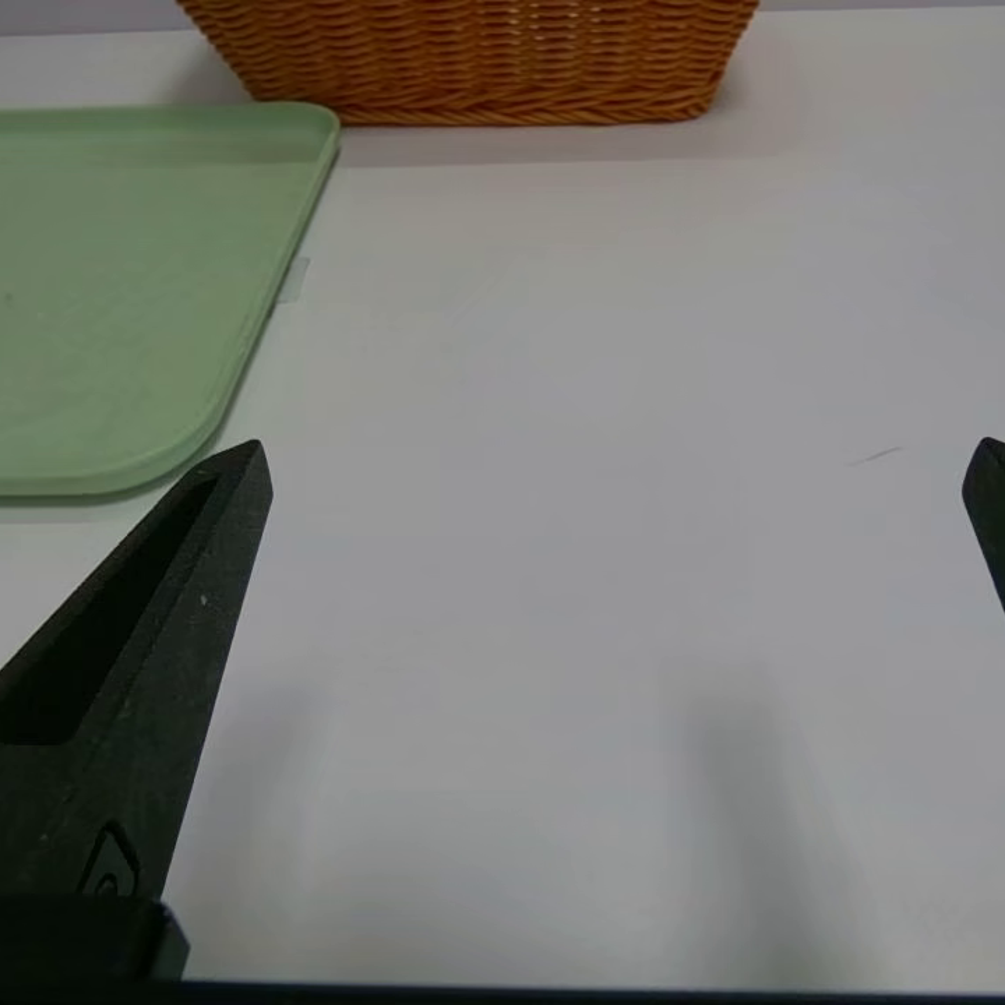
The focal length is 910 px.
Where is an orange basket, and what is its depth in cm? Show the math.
Position in the image: (401, 60)
Endpoints: (228, 62), (726, 62)
Apparent size = 726 − 228 = 498 px
Physical size ≈ 23.1 cm
Depth = focal length × physical size ÷ apparent size = 910 × 23.1 ÷ 498 = 42.2 cm
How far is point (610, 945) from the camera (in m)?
0.170
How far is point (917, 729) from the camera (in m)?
0.200
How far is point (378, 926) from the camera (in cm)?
17.5
